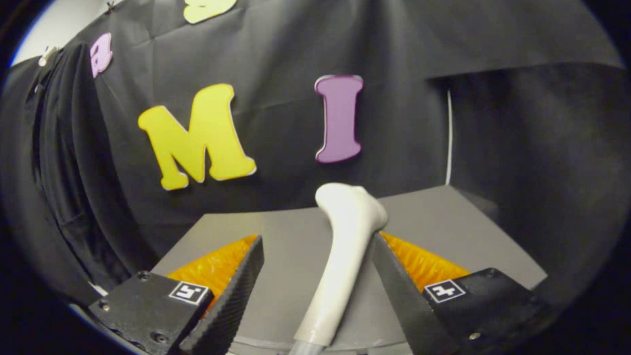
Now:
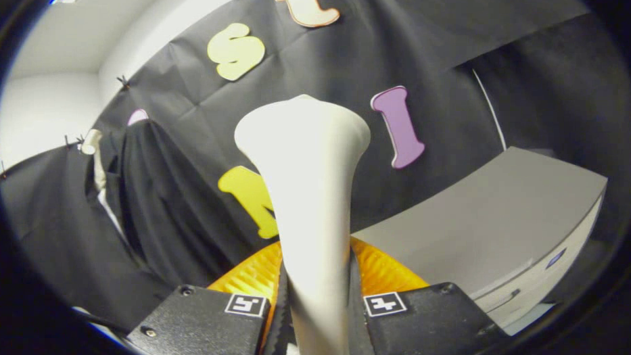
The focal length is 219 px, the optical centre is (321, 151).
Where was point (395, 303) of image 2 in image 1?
on the gripper
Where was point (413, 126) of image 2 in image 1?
[355, 123]
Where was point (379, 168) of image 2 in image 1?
[300, 154]
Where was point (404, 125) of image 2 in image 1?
[345, 119]
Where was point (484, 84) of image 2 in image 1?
[454, 106]
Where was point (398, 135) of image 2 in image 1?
[333, 127]
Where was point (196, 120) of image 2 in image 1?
[145, 52]
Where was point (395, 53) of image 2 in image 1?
[369, 42]
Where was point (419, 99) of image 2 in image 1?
[375, 98]
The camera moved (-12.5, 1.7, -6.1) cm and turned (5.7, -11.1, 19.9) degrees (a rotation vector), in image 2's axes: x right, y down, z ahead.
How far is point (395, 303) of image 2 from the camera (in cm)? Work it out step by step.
Same point in image 1: it moves with the camera, so can't triangulate
Depth ≈ 5.6 cm
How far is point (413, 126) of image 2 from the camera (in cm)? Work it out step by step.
Same point in image 1: (355, 123)
Lens distortion: too large to triangulate
Depth ≈ 66.6 cm
